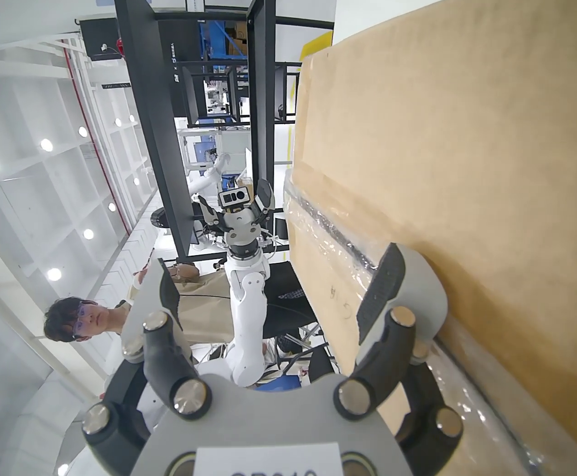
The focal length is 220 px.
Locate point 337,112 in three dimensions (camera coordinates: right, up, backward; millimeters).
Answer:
(34, 87, -154)

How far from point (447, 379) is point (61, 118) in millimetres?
5704

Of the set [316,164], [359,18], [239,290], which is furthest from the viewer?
[239,290]

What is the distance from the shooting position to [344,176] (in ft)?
0.497

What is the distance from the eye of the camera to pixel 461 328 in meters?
0.086

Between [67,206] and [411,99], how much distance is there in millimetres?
5305

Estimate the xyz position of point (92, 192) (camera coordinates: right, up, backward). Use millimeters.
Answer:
(-3930, 878, -4147)

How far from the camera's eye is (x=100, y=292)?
3.795 meters

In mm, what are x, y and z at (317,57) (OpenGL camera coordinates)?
(23, 142, -168)

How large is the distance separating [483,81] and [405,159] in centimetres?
3.9

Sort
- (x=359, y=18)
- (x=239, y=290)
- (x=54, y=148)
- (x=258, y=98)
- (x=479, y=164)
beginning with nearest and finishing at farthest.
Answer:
(x=479, y=164)
(x=359, y=18)
(x=239, y=290)
(x=258, y=98)
(x=54, y=148)

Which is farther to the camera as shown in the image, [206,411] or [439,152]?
[439,152]

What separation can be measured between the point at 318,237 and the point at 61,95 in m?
5.734

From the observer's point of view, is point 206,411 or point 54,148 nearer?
point 206,411

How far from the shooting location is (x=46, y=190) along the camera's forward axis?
3.237 metres

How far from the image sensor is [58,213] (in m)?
3.455

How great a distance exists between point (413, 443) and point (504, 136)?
3.79 inches

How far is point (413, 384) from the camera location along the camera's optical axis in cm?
7.4

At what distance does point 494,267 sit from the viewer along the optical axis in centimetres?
7.3

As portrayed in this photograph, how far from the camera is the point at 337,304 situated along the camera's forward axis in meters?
0.188

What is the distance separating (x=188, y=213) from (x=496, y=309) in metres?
0.936

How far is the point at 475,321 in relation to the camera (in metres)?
0.081

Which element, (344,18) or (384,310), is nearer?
(384,310)
